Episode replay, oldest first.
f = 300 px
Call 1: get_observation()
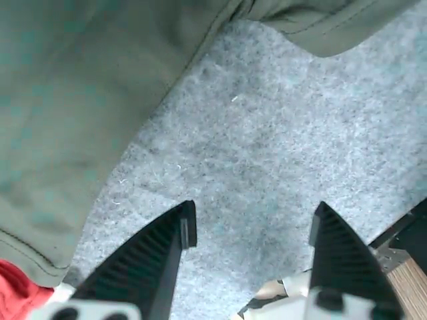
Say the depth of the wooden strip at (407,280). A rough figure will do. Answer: around 251 mm
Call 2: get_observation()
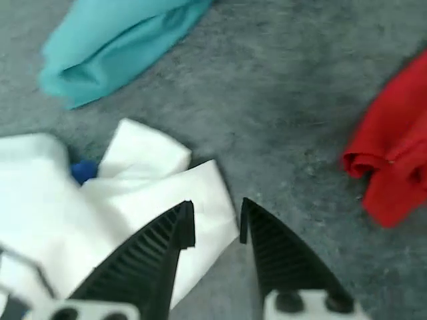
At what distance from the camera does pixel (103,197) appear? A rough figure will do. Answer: around 212 mm
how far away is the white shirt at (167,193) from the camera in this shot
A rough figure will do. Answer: around 217 mm
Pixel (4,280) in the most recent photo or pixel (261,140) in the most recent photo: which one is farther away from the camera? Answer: pixel (261,140) in the most recent photo
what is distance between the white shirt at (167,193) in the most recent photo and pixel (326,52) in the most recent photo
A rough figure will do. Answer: around 160 mm
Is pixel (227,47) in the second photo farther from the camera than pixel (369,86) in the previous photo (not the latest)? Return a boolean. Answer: true
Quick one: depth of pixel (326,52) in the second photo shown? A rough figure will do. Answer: around 230 mm
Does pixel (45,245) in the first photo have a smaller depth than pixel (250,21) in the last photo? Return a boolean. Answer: true
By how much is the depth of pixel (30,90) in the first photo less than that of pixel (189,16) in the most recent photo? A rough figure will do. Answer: 90 mm
